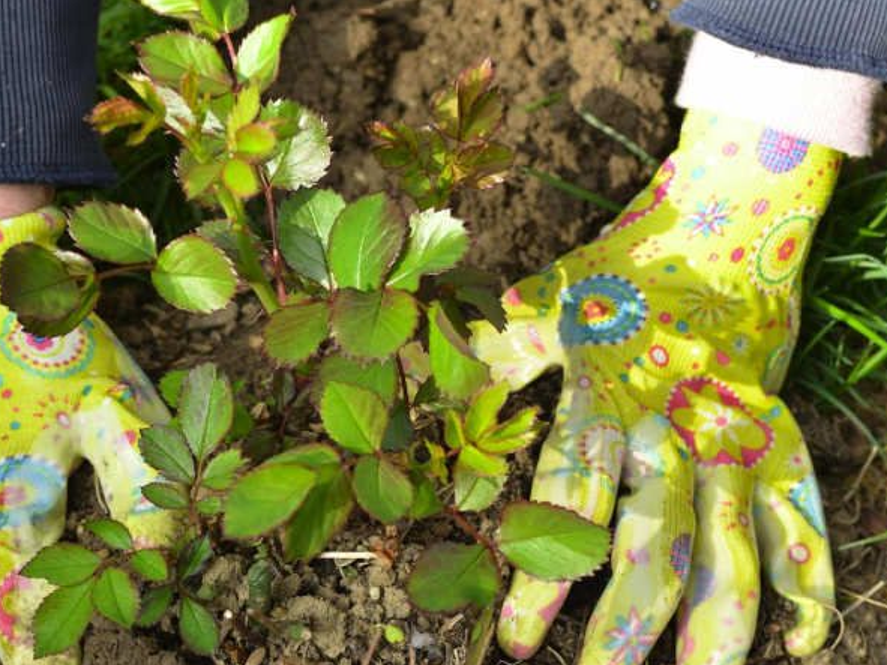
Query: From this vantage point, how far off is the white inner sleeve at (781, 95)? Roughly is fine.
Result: 24in, roughly.
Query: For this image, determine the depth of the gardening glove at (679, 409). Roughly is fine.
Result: Depth: 22in.
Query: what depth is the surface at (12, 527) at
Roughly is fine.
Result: Roughly 21in.
